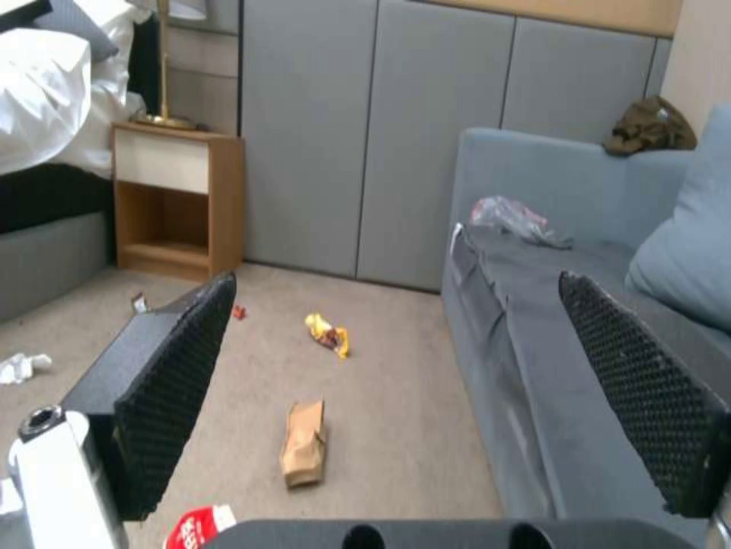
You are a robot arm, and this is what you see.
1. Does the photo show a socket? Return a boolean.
false
